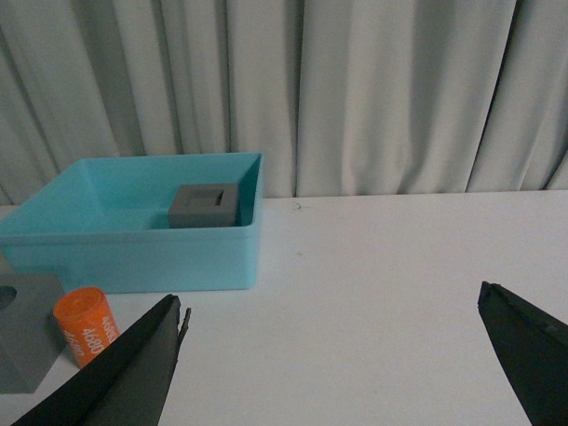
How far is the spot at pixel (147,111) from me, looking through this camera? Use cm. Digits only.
59.6
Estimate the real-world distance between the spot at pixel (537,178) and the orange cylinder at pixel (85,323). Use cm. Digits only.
76.5
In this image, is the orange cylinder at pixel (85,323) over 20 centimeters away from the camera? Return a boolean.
True
